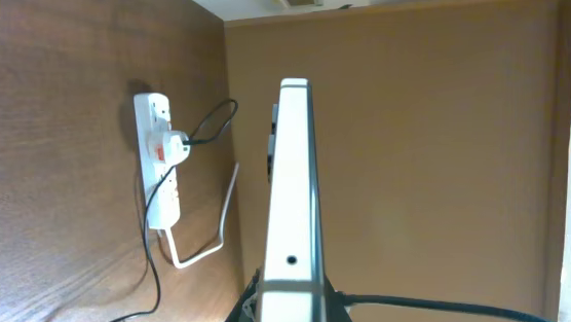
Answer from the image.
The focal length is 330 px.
> Distance of the spot at column 372, row 287 from camera < 36 cm?
No
> How far back from the lens is the spot at column 51, row 306, in centimeters? Round it. Leave out the unit.
35
> How far into the scene is the spot at column 395, row 143, counting from the camera, in centimeters? Round it. Leave out the unit.
81
> Is the spot at column 436, row 130 in front of the spot at column 143, row 25, as seen from the camera?
No
> Find the distance between the spot at column 518, row 98 and the camera. In centimeters, please. Round it. Leave out the unit.
74
> What's the 3D distance the spot at column 51, row 306 to the spot at column 518, row 98, in centimeters? Round it. Leave out the unit.
92
